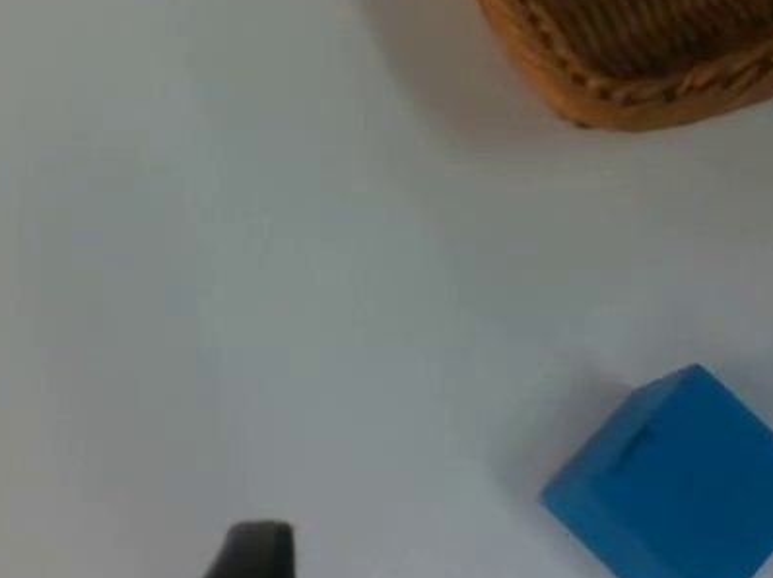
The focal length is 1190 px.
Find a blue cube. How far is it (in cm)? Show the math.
Location: (684, 491)
Endpoints: (612, 571), (757, 416)
Apparent span = sqrt((757 - 612)**2 + (571 - 416)**2) = 212 px
True span ~ 6.2 cm
Depth = focal length * true span / apparent span = 1190 * 6.2 / 212 = 34.8 cm
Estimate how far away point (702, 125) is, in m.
0.410
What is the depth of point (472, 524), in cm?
36.5
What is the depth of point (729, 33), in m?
0.408
